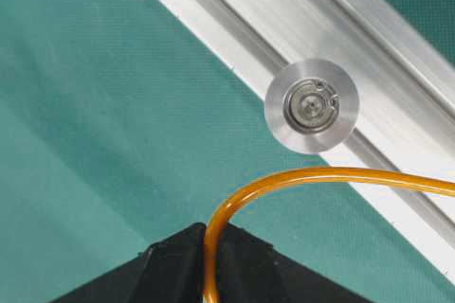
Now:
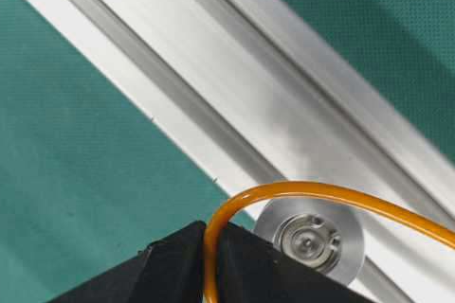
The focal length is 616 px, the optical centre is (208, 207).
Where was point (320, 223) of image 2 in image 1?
[323, 87]
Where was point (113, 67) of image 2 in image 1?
out of view
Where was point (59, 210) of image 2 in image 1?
[93, 109]
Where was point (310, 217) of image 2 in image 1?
[313, 82]
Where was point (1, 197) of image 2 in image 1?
[42, 99]
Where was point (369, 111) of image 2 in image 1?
[364, 4]
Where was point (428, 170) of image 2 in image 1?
[414, 56]
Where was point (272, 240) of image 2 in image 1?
[283, 103]
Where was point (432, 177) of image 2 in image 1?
[418, 61]
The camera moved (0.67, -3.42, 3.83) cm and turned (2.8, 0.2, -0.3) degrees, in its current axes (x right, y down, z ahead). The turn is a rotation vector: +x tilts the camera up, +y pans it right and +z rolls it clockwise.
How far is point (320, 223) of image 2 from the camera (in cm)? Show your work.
In image 1: (323, 87)
Lens distortion: small
Without the rotation = (323, 87) rotated by (-2.8, -0.2, 0.3) degrees = (320, 119)
Parallax in y = 119 - 223 = -104 px
Pixels from centre = 119 - 207 = -88 px
Depth = (focal length * move down - pixels from centre * move ahead) / parallax = (616 * (-3.42) - (-88) * 3.83) / (-104) = (-2106.72 - (-337.04)) / (-104) = -1769.68 / (-104) = 17.0 cm
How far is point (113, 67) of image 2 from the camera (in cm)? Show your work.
In image 1: out of view, so can't triangulate
Estimated depth: about 21.0 cm
